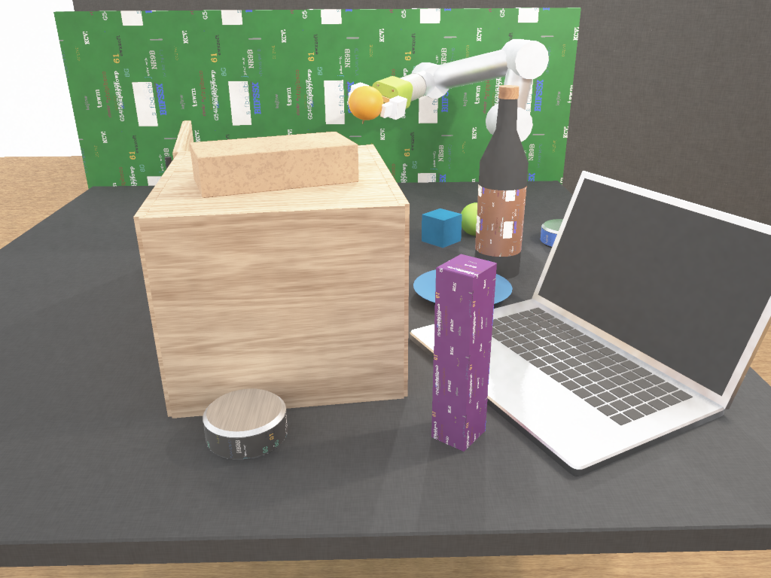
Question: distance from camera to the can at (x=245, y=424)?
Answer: 64.9 cm

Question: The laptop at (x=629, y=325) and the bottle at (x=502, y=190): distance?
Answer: 29.9 cm

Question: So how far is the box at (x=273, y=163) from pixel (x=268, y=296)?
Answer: 14.4 cm

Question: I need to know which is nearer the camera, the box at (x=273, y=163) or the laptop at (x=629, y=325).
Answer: the box

